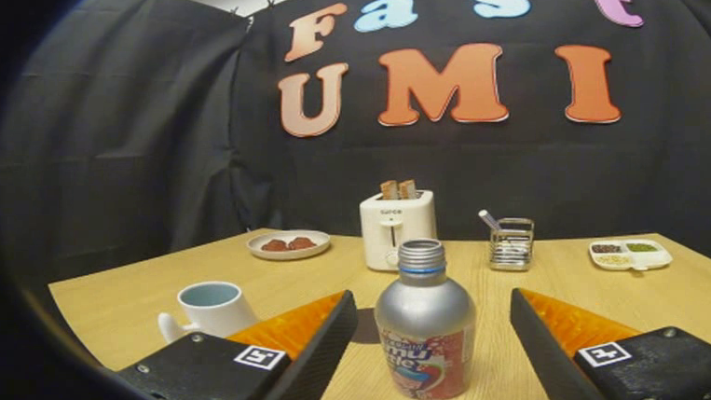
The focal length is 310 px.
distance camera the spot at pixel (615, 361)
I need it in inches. 2.1 inches, roughly.
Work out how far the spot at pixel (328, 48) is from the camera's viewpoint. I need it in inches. About 40.1 inches.
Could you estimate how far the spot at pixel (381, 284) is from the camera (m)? Around 0.527 metres.
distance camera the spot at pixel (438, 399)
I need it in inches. Close to 8.2 inches.
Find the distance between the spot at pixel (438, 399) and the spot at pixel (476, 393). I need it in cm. They're about 3.6 centimetres apart.
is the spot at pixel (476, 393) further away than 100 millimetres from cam Yes
